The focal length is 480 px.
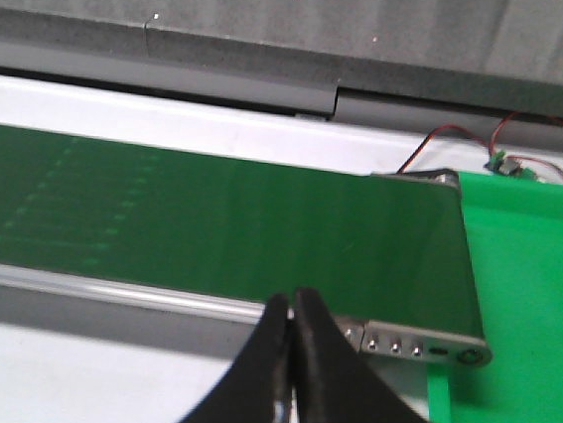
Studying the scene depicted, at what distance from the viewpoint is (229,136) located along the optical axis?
1.798 feet

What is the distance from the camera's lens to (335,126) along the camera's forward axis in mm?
558

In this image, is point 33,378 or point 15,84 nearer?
point 33,378

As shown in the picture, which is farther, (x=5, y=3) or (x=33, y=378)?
(x=5, y=3)

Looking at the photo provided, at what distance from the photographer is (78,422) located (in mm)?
340

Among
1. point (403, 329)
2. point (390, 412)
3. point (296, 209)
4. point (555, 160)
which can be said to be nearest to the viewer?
point (390, 412)

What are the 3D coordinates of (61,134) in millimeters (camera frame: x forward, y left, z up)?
(441, 196, 69)

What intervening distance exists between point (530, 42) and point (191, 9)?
1.257ft

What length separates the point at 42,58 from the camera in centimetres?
57.8

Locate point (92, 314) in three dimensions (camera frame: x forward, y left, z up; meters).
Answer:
(0.395, 0.149, -0.081)

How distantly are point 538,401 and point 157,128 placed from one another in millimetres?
446

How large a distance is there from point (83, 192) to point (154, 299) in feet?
0.39

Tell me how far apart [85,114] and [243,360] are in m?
0.55

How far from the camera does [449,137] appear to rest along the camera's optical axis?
55.2cm

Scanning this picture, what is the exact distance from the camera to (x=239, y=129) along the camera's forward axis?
55.6 cm

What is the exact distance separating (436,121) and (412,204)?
0.629ft

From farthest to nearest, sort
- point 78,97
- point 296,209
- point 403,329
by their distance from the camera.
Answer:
point 78,97
point 296,209
point 403,329

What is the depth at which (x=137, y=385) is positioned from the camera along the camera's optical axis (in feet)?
1.18

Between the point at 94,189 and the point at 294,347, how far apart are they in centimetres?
34.4

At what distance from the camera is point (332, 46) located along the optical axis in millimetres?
505

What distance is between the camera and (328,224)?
1.230 ft

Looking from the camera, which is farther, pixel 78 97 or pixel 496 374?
pixel 78 97

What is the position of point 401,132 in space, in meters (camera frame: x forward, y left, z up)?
(0.555, -0.139, 0.091)
